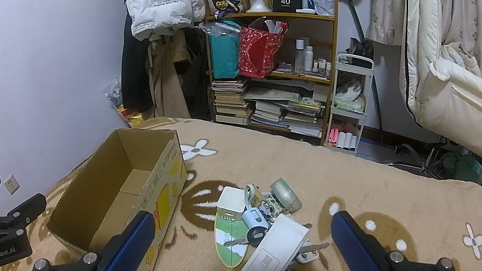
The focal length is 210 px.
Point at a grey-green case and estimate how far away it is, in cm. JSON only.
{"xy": [286, 194], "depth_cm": 32.5}
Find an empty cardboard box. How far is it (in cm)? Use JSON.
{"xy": [125, 194], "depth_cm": 37.2}
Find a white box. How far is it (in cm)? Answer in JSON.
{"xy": [274, 254], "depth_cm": 24.8}
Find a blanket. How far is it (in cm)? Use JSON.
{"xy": [345, 171], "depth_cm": 42.5}
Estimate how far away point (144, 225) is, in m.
0.090
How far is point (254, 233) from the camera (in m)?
0.290
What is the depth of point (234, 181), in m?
0.410
